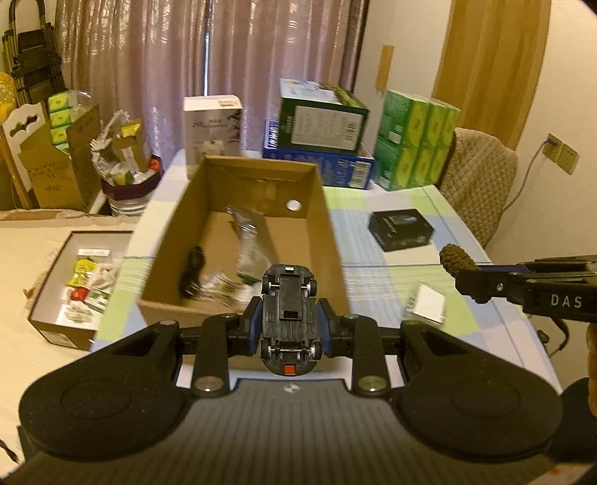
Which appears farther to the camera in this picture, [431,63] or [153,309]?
[431,63]

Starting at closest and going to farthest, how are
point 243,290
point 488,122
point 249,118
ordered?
1. point 243,290
2. point 488,122
3. point 249,118

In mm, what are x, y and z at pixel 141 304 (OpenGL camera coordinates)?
(-143, -65, -234)

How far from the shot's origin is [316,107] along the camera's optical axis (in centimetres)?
56.3

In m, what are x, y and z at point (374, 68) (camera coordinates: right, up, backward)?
(0.394, 0.802, -1.111)

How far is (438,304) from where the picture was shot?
0.40 meters

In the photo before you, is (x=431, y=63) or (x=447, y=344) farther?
(x=431, y=63)

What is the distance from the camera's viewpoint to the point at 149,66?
4.007 feet

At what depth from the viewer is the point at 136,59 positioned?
1179 millimetres

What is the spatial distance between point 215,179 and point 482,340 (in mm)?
580

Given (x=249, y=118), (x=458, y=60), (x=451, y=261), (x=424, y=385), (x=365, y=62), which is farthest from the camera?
(x=249, y=118)

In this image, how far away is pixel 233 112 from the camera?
57.3cm

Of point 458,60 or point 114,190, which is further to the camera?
point 114,190

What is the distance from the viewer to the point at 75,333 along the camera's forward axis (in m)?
0.46

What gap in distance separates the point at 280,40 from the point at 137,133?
0.92 metres

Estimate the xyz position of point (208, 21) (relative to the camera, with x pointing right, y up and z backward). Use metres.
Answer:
(-0.438, 1.138, -1.100)

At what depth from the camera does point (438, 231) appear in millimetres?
618

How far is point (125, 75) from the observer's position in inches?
47.69

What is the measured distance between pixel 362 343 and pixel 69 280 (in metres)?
0.90

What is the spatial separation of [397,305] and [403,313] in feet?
0.06

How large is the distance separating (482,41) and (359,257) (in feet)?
2.75

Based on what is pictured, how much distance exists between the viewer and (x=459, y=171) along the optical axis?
2.738ft

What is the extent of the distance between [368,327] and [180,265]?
1.144 feet
